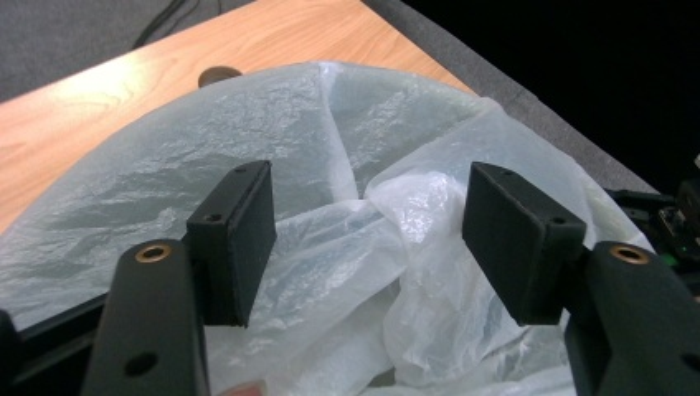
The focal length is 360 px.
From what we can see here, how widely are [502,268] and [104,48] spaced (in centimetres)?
140.0

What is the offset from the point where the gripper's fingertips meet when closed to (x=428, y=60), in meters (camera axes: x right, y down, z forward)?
(0.099, -0.178, 0.366)

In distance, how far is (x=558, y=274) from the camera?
0.252 feet

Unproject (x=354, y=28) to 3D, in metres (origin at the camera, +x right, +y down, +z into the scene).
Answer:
(0.005, -0.223, 0.470)

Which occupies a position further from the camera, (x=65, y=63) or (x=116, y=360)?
(x=65, y=63)

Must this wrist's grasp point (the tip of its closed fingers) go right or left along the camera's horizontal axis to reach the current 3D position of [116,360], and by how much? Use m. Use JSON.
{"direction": "left", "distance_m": 0.037}

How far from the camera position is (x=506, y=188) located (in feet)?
0.297

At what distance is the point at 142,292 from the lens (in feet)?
0.200

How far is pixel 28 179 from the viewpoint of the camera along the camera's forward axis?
284mm

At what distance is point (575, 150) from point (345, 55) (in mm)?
1306

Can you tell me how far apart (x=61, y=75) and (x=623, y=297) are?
4.513 ft

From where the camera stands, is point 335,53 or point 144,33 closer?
point 335,53

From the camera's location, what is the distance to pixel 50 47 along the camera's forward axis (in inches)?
42.05

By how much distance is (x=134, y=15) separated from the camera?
1208 mm

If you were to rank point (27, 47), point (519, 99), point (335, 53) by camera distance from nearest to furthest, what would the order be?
1. point (335, 53)
2. point (27, 47)
3. point (519, 99)

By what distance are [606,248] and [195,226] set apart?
8.4cm

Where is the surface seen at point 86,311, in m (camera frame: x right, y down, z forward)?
(-0.050, 0.022, 0.068)

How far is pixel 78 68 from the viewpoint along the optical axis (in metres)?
1.065

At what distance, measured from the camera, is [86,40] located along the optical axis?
1.113 metres

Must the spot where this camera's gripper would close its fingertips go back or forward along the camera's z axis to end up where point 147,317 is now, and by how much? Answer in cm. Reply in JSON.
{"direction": "back", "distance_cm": 5.2}

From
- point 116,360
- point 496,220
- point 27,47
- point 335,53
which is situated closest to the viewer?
point 116,360

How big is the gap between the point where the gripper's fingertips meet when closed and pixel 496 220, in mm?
38

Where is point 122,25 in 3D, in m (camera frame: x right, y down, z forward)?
(-0.752, -0.572, 1.177)

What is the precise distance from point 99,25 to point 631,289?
150.3 cm

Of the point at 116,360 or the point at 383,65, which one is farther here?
the point at 383,65

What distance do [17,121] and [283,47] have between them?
0.262m

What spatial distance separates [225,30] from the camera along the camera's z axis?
1.353ft
